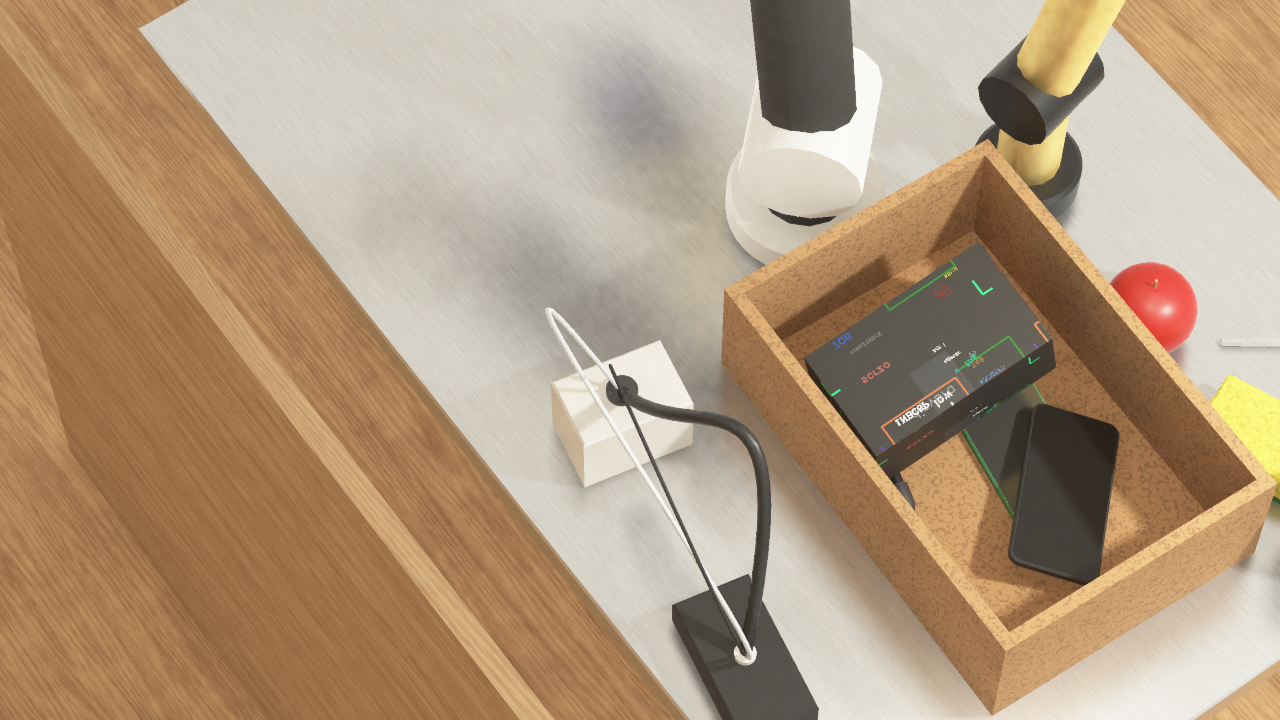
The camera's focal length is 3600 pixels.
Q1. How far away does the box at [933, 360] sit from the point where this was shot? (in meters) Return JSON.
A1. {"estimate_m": 2.85}

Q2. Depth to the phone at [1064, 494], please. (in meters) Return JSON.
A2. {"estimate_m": 2.88}

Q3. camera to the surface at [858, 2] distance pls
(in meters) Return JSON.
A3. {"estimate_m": 3.15}

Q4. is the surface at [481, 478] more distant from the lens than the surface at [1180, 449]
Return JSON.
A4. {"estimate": true}

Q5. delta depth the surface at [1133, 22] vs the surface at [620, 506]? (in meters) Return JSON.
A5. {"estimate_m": 0.99}

